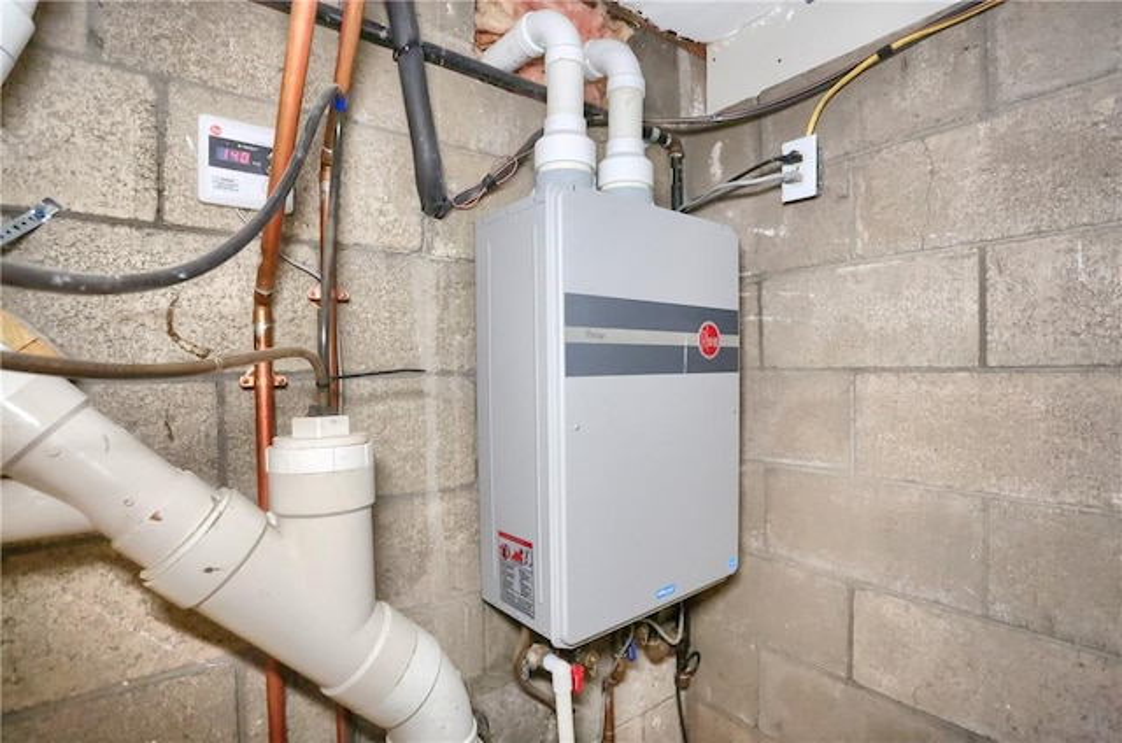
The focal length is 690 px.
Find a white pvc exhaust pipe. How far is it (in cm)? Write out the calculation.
Position in the image: (558, 86)
Edges: (532, 11), (575, 169)
Size in pixels = √((575 - 532)² + (169 - 11)²) = 164 px
Physical size ≈ 22.4 cm
Distance from the camera = focal length · physical size / size in pixels = 690 · 22.4 / 164 = 94.2 cm
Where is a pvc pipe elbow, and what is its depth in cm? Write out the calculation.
Position in the image: (535, 41)
Edges: (484, 55), (579, 34)
Size in pixels = √((579 - 484)² + (55 - 34)²) = 97 px
Physical size ≈ 13.6 cm
Distance from the camera = focal length · physical size / size in pixels = 690 · 13.6 / 97 = 96.7 cm
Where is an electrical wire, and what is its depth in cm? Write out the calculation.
Position in the image: (737, 188)
Edges: (679, 209), (800, 174)
Size in pixels = √((800 - 679)² + (209 - 174)²) = 126 px
Physical size ≈ 20.1 cm
Distance from the camera = focal length · physical size / size in pixels = 690 · 20.1 / 126 = 110.1 cm
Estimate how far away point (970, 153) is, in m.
0.940
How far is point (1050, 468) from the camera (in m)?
0.882
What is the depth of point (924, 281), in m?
0.978
